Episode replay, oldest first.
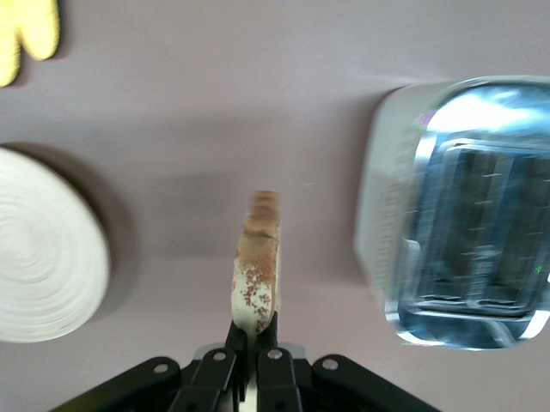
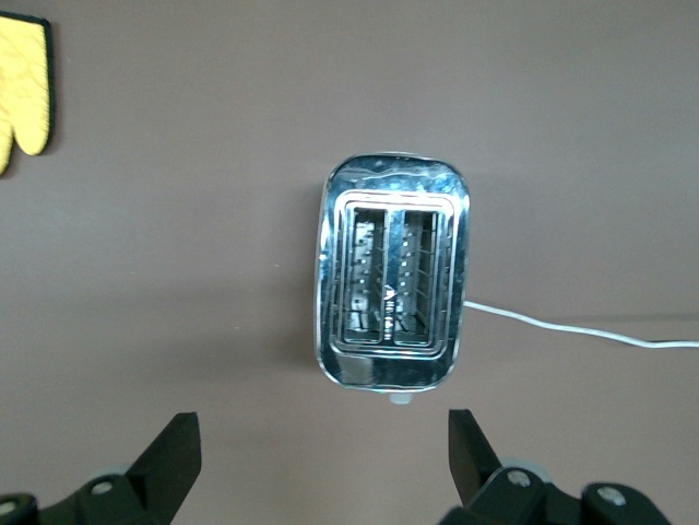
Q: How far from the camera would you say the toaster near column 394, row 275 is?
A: Roughly 0.434 m.
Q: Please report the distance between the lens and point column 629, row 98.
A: Roughly 0.598 m.
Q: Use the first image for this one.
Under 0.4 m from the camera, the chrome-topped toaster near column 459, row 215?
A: Yes.
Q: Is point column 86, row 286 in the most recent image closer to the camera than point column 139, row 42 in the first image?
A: No.
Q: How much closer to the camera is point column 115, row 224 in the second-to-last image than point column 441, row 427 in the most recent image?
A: 0.141 m.
